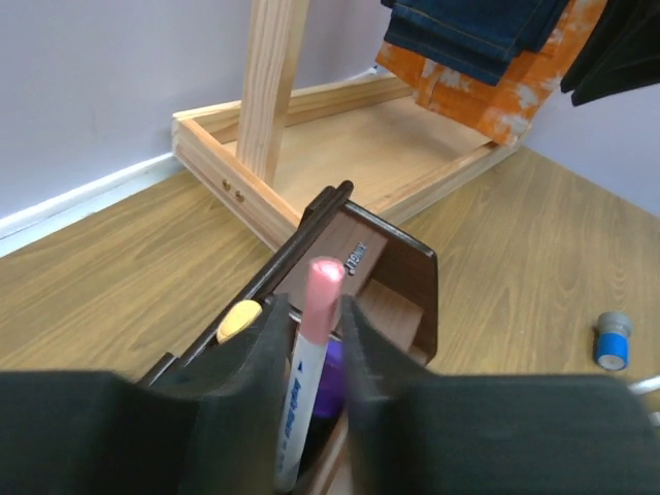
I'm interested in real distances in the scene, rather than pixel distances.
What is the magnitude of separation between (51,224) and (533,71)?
596mm

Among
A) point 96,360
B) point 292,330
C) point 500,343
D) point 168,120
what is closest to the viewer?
point 292,330

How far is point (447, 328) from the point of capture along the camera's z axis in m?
0.407

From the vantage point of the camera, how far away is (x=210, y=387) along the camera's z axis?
0.228 ft

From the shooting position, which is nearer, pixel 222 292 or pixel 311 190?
pixel 222 292

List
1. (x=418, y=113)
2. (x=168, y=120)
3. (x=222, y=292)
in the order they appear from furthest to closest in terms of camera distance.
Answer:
1. (x=418, y=113)
2. (x=168, y=120)
3. (x=222, y=292)

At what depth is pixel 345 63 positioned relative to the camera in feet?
2.425

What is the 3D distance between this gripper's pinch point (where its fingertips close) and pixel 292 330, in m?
0.054

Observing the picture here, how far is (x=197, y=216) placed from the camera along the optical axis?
42.0cm

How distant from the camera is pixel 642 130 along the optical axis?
2.297 feet

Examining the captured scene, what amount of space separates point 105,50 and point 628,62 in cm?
46.5

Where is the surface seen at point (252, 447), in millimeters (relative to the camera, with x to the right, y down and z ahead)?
(-17, 41, 84)

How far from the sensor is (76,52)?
33.8 centimetres

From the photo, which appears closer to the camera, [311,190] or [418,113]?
[311,190]

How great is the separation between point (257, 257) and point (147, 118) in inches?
7.89

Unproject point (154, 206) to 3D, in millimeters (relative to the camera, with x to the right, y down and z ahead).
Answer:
(-183, -47, 413)

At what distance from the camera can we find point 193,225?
409mm

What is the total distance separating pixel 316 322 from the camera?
14.6 cm

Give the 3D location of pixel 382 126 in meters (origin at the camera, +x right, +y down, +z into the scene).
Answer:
(0.082, -0.208, 0.667)

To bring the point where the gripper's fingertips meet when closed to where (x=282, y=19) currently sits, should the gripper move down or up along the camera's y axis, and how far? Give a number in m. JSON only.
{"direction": "up", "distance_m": 0.196}

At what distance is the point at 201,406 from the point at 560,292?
1.768ft

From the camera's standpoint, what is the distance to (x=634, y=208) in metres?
0.728

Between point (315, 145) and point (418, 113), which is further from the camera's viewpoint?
point (418, 113)

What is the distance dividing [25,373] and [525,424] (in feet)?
0.137

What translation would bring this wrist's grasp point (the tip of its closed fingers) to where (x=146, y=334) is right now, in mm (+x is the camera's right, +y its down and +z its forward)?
(-140, 46, 168)

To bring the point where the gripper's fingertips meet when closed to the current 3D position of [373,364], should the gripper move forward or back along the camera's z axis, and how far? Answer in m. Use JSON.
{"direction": "back", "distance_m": 0.066}

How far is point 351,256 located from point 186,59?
0.333m
